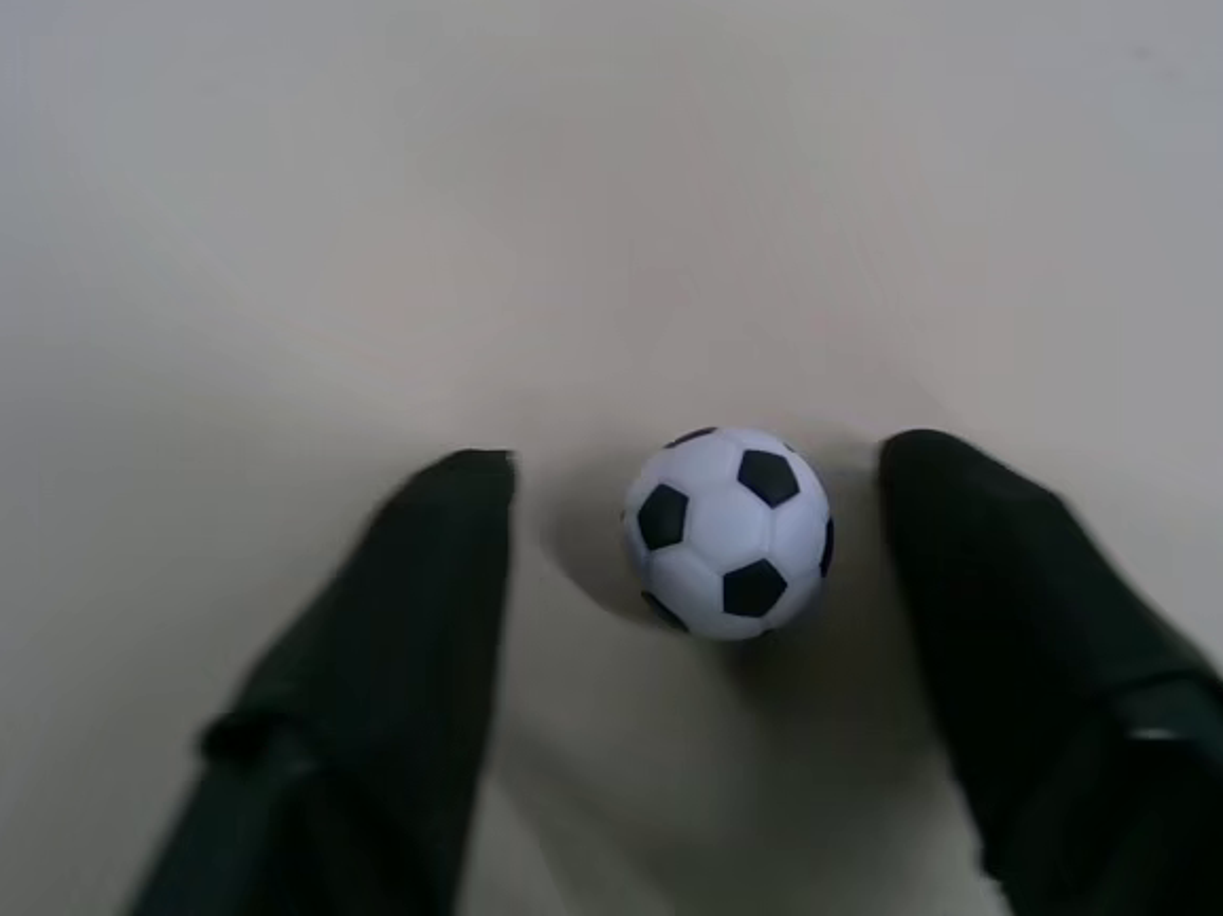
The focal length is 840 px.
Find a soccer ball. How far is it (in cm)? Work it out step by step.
Pixel: (728, 532)
Opposite edges: (727, 428), (727, 639)
Size in pixels = 639 − 428 = 211 px
Real size ≈ 2.2 cm
Distance from the camera = focal length × real size / size in pixels = 840 × 2.2 / 211 = 8.8 cm
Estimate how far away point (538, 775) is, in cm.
8.6
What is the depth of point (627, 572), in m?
0.10
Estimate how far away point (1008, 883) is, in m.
0.07
